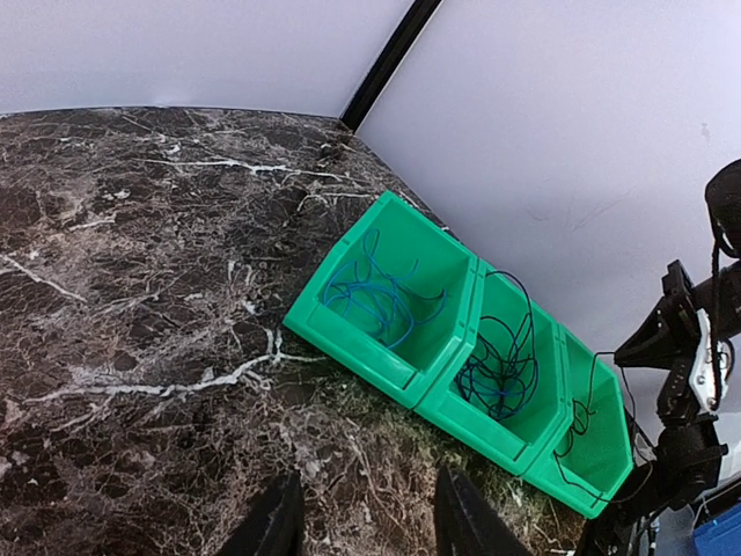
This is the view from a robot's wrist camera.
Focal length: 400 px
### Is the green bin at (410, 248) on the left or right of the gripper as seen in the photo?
right

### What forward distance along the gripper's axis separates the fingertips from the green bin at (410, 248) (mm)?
327

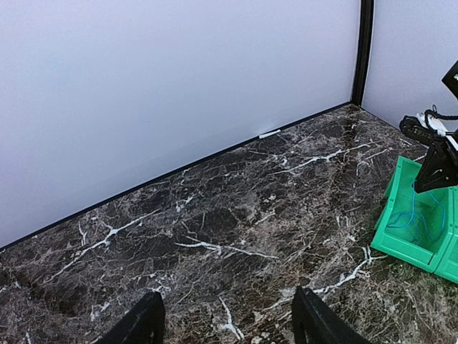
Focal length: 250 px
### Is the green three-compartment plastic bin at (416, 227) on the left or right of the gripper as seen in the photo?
right

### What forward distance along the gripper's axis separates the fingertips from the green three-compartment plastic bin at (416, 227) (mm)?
214

